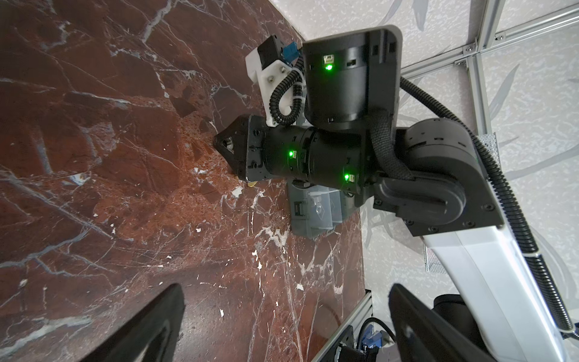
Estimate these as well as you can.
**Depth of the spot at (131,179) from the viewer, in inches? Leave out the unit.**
8.3

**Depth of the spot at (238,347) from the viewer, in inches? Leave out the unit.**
11.6

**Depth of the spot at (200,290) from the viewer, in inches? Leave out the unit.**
10.1

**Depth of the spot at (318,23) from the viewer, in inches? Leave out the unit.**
20.8

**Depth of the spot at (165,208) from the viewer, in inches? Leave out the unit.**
9.2

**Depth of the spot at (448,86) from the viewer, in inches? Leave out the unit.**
25.8

